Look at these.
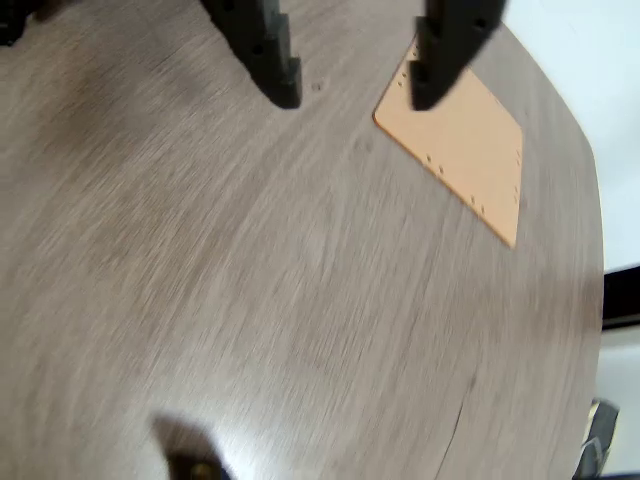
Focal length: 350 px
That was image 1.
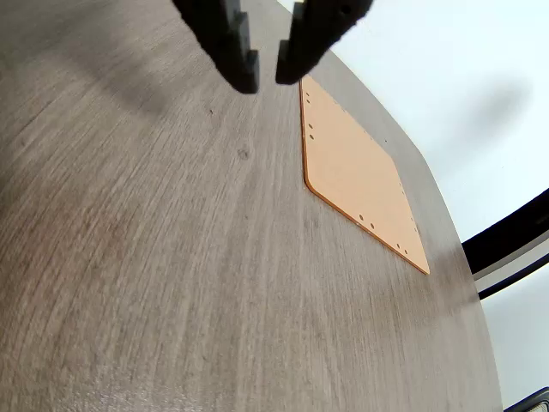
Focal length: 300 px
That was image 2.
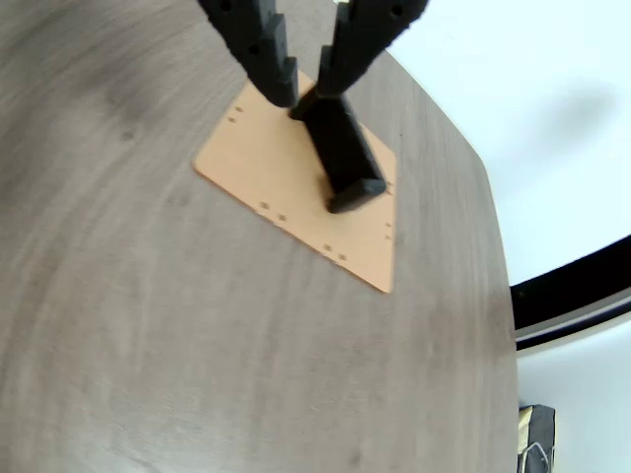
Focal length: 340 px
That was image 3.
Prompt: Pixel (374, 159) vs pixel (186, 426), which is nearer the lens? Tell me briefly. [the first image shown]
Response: Going with pixel (186, 426).

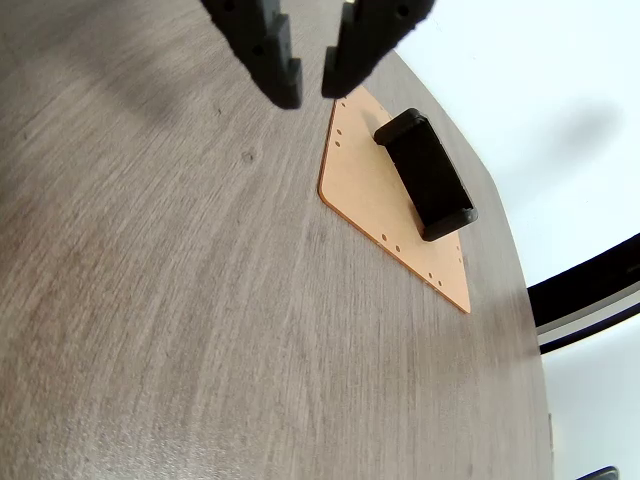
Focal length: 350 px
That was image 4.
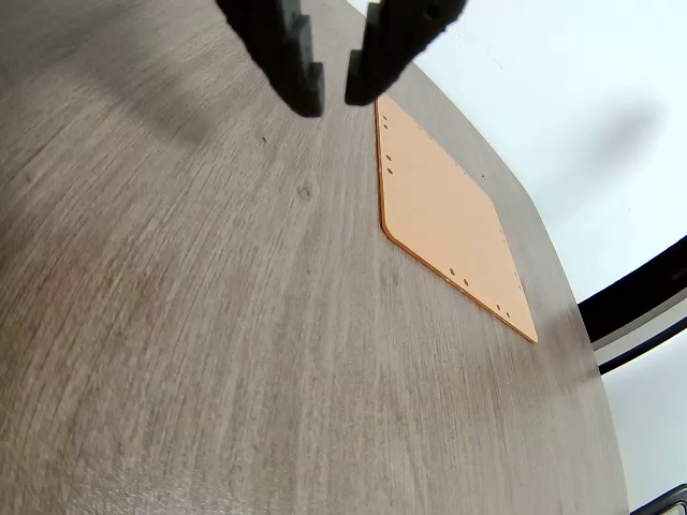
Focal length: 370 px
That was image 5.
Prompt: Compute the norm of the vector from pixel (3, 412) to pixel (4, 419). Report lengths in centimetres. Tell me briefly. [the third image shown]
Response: ~0.3 cm

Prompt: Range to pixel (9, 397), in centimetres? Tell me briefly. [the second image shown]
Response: Roughly 7.2 cm.

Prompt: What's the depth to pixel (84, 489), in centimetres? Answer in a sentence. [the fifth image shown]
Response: It's roughly 7.8 cm from the lens.

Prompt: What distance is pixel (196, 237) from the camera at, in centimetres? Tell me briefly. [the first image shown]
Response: Somewhere near 21.1 cm.

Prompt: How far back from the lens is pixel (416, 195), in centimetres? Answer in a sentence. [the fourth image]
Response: The depth is 32.4 cm.

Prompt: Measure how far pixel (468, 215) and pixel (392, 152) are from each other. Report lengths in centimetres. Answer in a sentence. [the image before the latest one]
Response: It's about 9.0 cm.

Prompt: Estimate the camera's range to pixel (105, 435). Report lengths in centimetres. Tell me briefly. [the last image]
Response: Depth: 8.6 cm.

